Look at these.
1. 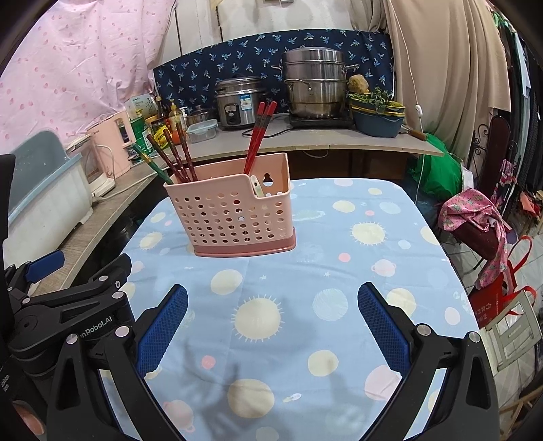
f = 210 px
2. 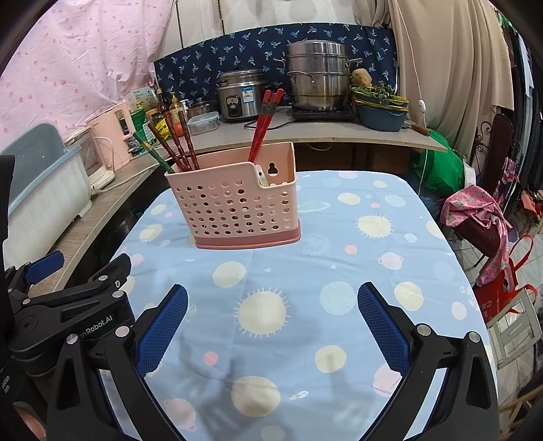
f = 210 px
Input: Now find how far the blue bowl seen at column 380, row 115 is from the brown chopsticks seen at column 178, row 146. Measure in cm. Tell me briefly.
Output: It comes to 71.9 cm.
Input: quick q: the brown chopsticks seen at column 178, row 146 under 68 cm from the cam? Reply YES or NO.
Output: YES
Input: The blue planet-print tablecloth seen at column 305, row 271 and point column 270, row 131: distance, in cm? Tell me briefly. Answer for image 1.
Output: About 73.3 cm, straight-line.
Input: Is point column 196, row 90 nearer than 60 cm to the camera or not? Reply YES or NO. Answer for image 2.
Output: NO
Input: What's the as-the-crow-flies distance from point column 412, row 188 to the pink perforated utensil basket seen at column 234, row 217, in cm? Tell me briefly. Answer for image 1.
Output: They're about 94.5 cm apart.
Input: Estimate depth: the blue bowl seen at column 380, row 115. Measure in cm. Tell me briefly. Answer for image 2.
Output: Estimated at 63.8 cm.
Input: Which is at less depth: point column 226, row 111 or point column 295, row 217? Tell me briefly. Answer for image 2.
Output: I'd say point column 295, row 217.
